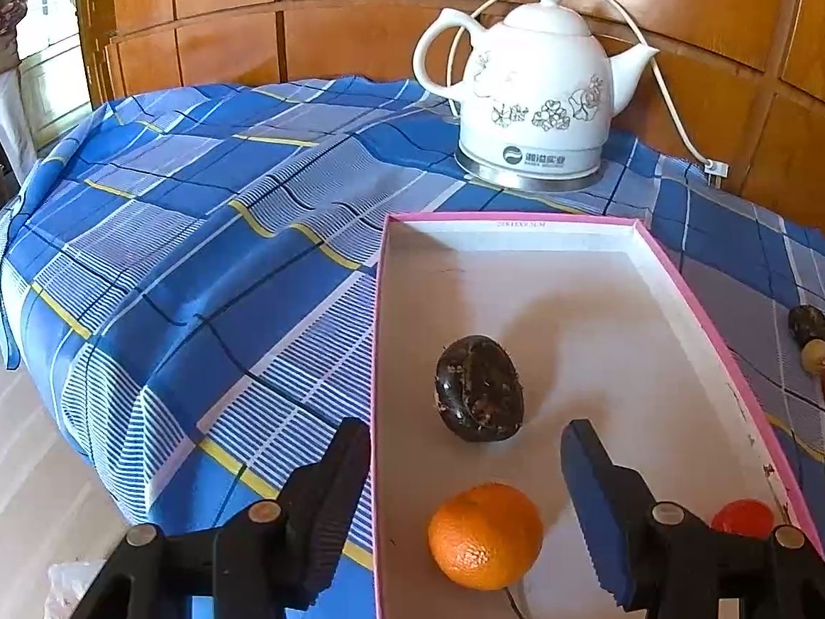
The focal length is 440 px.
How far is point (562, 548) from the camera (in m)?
0.161
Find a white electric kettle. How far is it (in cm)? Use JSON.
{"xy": [540, 91], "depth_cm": 33.2}
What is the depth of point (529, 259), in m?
0.303
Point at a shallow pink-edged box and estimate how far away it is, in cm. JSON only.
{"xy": [607, 338], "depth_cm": 25.3}
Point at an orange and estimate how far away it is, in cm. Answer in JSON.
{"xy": [485, 537], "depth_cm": 13.1}
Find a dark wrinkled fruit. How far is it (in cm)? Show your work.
Position in the image: (477, 380)
Endpoints: (474, 335), (483, 442)
Size in the image = √((483 − 474)² + (442 − 335)²) = 107 px
Physical size ≈ 4.7 cm
Distance from the camera = focal length × physical size / size in the image = 440 × 4.7 / 107 = 19.3 cm
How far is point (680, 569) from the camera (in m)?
0.059
